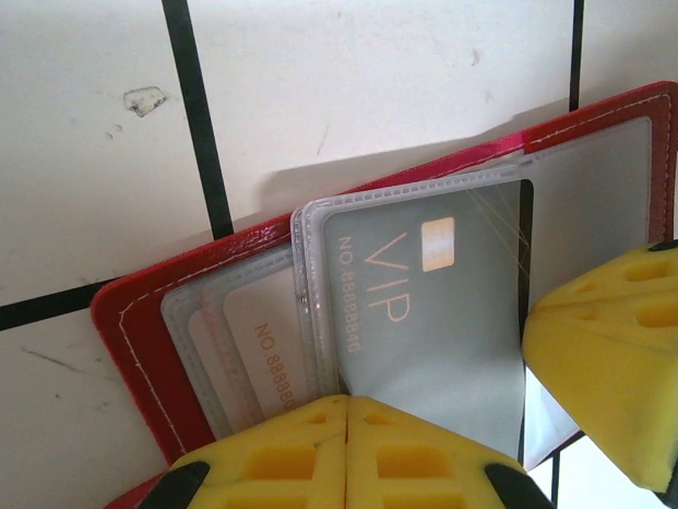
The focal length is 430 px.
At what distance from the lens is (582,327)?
9.4cm

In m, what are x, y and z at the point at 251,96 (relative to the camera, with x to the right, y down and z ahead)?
(-0.016, -0.029, 0.079)

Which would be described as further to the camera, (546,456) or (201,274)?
(546,456)

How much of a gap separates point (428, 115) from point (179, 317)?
0.067 meters

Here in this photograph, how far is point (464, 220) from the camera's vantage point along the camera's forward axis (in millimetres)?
97

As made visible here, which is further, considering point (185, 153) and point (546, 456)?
point (546, 456)

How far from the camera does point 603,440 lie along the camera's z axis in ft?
0.299

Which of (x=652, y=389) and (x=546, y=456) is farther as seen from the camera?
(x=546, y=456)

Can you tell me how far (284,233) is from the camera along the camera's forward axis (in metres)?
0.081

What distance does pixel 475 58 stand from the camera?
0.325 ft

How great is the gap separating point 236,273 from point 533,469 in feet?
0.441

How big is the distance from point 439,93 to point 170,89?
0.057 metres

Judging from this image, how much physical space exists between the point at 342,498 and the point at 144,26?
0.076 meters

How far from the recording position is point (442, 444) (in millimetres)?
69

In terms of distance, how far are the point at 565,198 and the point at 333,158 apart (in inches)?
2.59

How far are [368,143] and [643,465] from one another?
0.085 metres

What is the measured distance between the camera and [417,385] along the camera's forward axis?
0.100m

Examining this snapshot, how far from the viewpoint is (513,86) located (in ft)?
0.349

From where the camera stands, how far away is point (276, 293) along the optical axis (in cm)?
8.3

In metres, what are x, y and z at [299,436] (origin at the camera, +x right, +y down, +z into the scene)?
(-0.007, 0.030, 0.071)

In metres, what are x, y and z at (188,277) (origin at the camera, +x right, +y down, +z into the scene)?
(-0.026, 0.004, 0.076)
